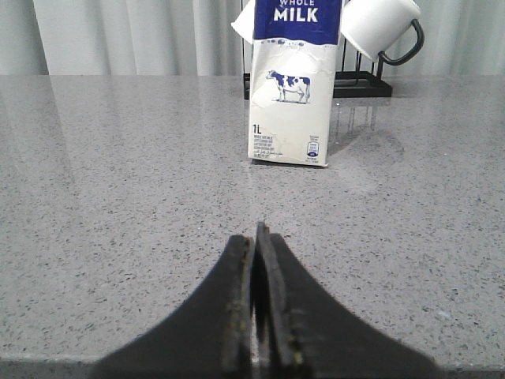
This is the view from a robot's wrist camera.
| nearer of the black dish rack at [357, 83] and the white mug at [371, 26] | the white mug |
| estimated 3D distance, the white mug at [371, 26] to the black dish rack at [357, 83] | 138mm |
